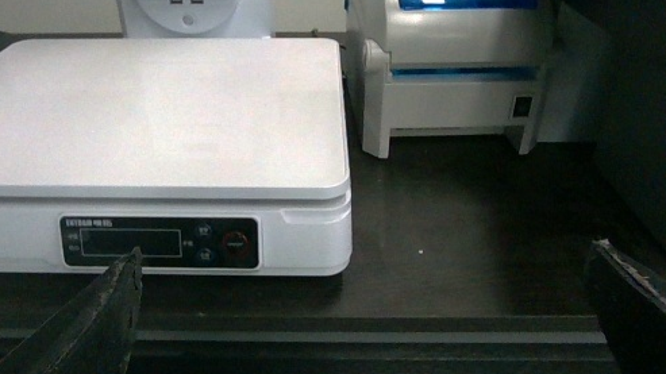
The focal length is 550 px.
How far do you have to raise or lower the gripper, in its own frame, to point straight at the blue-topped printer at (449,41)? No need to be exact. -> 9 centimeters down.
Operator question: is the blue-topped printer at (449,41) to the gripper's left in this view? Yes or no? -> No.
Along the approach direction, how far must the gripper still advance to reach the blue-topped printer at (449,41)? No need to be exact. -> ~38 centimeters.
